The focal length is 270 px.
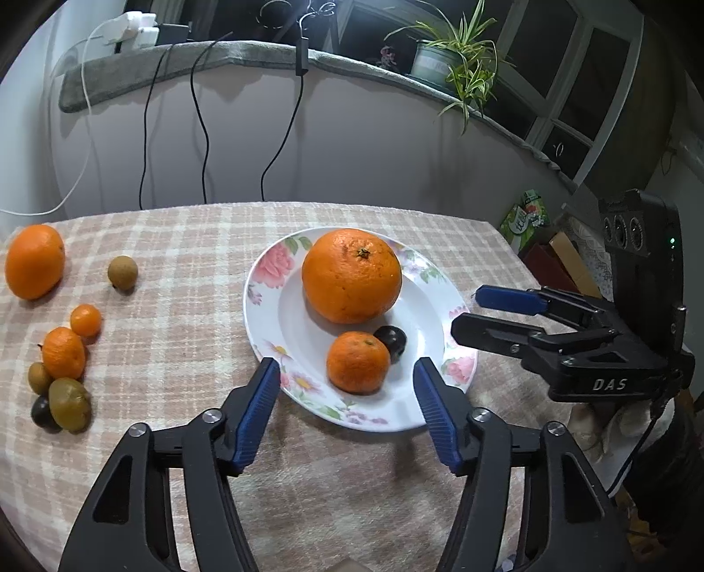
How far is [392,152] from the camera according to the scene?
0.489 meters

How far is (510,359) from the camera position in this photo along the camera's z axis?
235 mm

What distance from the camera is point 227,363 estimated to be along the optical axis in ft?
0.539

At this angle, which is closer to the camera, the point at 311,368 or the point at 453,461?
the point at 453,461

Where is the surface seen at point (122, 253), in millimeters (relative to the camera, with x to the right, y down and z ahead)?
(-210, -37, 188)

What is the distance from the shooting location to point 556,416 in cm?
19.9

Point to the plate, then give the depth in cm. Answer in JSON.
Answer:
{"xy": [264, 304], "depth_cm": 17.4}

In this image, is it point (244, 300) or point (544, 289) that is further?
point (544, 289)

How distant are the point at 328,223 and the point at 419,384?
236 mm

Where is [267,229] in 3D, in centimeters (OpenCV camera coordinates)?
(-8.3, -6.5, 26.7)

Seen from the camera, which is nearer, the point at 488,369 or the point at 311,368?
the point at 311,368

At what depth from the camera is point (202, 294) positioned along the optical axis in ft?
0.633

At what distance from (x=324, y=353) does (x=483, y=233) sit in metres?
0.380

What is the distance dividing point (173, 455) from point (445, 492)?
16.5 centimetres

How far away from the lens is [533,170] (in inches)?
24.93

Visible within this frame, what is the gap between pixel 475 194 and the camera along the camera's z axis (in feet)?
2.146

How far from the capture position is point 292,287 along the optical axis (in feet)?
0.669

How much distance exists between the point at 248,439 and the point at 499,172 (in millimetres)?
800
